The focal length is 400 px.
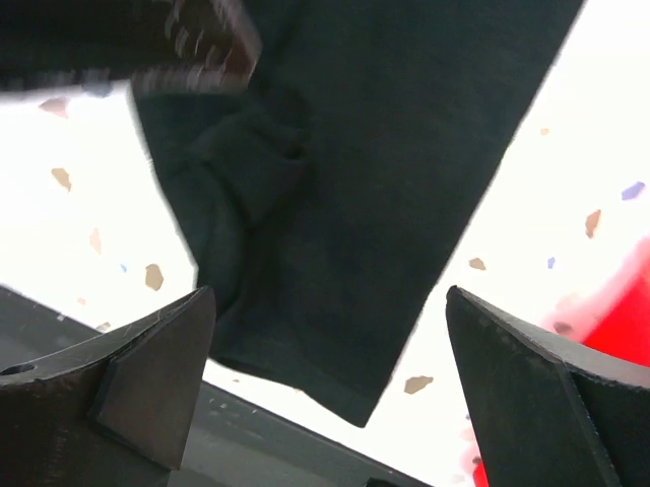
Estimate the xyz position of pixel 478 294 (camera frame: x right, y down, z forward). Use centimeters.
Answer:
(8.6, 2.6, 23.5)

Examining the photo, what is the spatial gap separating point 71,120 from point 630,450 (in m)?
0.27

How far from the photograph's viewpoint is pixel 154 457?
99 mm

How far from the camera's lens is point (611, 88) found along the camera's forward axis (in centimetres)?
20.6

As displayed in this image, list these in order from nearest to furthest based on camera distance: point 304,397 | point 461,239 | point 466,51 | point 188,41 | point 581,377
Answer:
point 581,377 < point 188,41 < point 466,51 < point 461,239 < point 304,397

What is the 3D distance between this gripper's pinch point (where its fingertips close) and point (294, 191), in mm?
92

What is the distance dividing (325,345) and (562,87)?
0.635 feet

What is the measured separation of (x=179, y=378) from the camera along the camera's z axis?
0.12 meters

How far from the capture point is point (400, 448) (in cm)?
26.2

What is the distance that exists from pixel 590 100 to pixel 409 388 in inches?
7.58

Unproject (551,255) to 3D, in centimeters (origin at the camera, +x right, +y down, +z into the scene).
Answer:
(12.6, 0.3, 22.8)

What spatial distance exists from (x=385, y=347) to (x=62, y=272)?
0.20m

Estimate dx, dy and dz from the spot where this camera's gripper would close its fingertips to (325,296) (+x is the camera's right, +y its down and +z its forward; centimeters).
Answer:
(-0.3, 1.0, 8.7)

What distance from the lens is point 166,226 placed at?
9.25 inches

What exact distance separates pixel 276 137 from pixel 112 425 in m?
0.16

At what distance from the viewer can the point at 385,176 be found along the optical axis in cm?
22.0

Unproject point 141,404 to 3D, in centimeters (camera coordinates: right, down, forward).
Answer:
(-4.5, 3.6, 9.3)

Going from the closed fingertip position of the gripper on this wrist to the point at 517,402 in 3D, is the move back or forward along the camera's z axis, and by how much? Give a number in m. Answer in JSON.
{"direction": "back", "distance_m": 0.057}

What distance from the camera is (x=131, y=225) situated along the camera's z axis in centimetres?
23.6

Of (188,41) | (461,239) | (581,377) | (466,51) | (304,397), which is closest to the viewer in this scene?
(581,377)

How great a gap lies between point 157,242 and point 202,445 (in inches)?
5.46

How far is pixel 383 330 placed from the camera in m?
0.24

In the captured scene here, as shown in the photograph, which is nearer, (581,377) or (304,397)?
(581,377)

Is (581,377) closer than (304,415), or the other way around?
(581,377)

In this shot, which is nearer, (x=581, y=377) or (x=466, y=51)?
(x=581, y=377)

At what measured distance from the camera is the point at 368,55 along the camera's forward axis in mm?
206

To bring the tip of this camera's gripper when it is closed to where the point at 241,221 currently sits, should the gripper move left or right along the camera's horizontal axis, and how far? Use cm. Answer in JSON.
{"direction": "left", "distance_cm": 4.9}
